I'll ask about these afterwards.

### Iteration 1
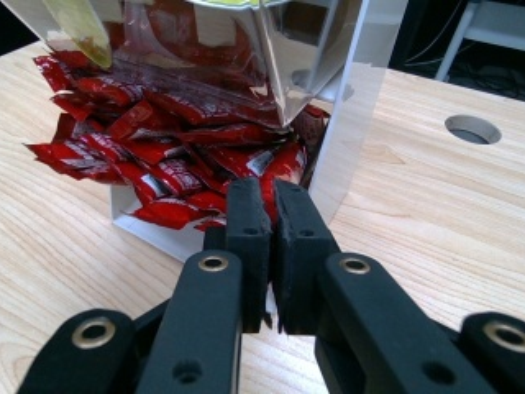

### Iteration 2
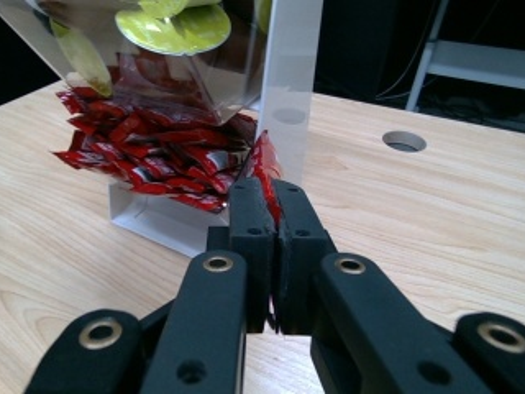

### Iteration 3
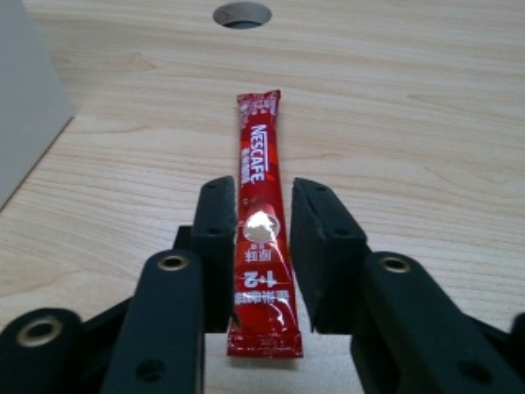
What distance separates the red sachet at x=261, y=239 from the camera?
About 15.1 cm
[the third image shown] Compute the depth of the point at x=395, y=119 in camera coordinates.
About 22.1 cm
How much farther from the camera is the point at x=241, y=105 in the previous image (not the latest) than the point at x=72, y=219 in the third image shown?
4.1 cm
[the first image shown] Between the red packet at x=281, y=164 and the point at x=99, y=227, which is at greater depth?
The point at x=99, y=227
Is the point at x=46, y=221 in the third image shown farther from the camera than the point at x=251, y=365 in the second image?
No
